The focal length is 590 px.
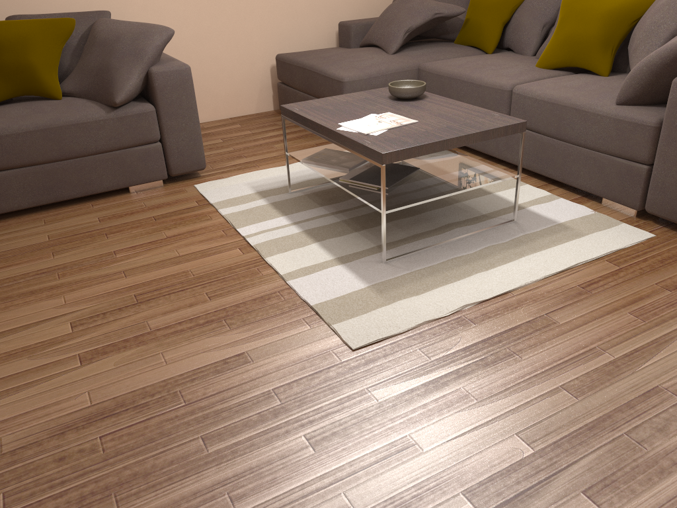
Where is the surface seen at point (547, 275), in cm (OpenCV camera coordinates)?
(95, 10, 267)

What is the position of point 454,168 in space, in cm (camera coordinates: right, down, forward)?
(63, -47, 320)

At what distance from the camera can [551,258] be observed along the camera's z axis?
281cm

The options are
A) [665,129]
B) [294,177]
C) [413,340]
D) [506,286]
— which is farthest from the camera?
[294,177]

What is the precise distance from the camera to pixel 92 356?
90.3 inches

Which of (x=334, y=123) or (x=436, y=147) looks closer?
(x=436, y=147)

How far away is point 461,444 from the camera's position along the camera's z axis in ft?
5.94

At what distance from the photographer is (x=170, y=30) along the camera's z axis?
369 cm

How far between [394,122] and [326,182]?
91cm

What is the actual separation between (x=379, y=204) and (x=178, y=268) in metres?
1.04

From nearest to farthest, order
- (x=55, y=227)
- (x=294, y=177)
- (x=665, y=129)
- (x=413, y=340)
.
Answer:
(x=413, y=340)
(x=665, y=129)
(x=55, y=227)
(x=294, y=177)

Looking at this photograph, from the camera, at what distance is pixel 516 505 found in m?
1.61

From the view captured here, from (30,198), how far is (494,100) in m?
2.97

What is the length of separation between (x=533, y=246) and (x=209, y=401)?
1.76 meters

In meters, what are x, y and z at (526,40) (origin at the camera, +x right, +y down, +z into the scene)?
(1.45, -1.64, 4.52)

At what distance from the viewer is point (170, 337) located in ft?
7.82

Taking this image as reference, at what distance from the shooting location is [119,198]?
3776 millimetres

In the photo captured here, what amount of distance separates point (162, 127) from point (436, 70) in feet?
6.52

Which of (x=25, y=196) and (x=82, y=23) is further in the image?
(x=82, y=23)

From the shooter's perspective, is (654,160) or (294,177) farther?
(294,177)

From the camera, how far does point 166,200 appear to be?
146 inches

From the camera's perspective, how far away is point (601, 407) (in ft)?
6.32

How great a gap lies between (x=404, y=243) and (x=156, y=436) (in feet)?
5.21
